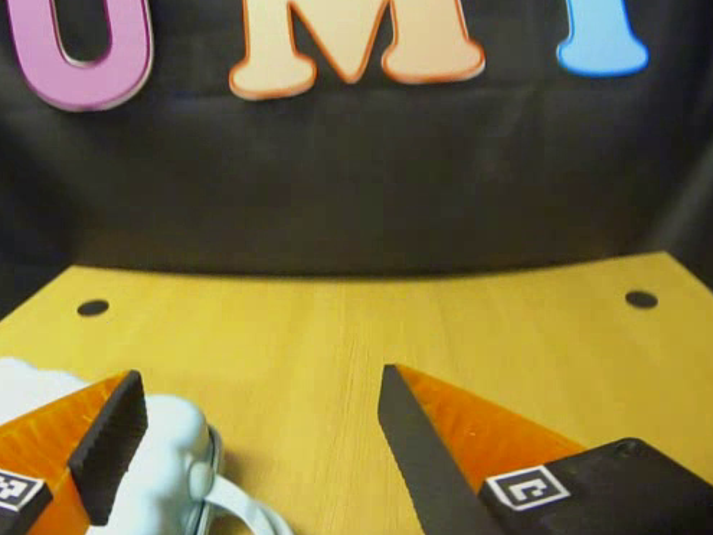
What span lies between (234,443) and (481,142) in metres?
0.550

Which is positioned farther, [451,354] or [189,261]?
[189,261]

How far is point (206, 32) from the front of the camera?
515mm

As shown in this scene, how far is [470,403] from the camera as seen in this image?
0.443 ft

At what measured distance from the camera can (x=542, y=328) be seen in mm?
572

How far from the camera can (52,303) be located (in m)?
0.618

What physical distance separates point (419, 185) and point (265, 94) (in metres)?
0.271

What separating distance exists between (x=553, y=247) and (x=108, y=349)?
706 millimetres

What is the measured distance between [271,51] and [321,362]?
0.457 meters

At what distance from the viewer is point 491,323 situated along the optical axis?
0.590 metres

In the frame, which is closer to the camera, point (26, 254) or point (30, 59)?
point (30, 59)

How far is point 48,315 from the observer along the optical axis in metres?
0.587

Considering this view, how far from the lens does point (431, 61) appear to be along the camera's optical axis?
22.43 inches

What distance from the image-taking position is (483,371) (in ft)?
1.683

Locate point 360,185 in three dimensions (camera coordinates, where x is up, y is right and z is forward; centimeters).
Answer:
(13.5, 0.8, 66.7)

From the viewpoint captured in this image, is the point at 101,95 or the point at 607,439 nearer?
the point at 607,439

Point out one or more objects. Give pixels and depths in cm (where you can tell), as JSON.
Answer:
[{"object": "wooden counter", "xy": [355, 345], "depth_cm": 56.9}, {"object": "suitcase", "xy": [131, 532]}]

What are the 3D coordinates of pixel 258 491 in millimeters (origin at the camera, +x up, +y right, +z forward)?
(-233, -74, 365)
